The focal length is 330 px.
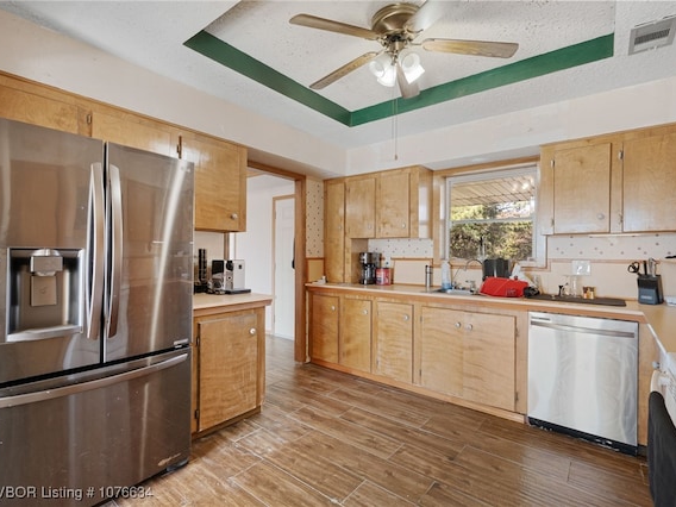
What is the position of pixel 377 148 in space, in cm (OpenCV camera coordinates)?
(46, -120, 374)

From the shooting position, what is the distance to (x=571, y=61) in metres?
2.12

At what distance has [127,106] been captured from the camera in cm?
222

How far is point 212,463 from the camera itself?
209 cm

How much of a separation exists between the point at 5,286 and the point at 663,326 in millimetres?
3090

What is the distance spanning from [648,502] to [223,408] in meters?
2.58

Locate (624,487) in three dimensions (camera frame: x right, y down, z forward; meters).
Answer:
(1.61, 1.31, 1.81)

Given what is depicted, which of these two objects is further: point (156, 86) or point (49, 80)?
point (156, 86)

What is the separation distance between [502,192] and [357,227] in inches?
62.7

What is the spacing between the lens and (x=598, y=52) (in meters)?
2.03

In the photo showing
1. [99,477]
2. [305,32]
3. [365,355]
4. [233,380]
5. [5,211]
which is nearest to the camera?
[5,211]

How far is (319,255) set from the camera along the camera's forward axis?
413cm

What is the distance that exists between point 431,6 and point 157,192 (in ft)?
5.52

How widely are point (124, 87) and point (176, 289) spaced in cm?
137

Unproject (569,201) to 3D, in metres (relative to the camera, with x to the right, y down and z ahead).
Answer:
(1.88, -0.42, 2.61)

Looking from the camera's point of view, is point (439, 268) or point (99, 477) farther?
point (439, 268)

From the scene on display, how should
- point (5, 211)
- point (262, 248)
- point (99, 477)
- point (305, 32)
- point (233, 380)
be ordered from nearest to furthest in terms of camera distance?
point (5, 211) < point (99, 477) < point (305, 32) < point (233, 380) < point (262, 248)

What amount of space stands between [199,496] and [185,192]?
171cm

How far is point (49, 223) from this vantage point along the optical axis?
1.53m

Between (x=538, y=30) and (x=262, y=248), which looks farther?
(x=262, y=248)

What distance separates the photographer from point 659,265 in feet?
8.08

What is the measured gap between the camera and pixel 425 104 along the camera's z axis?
2.79 m

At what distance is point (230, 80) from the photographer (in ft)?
7.93
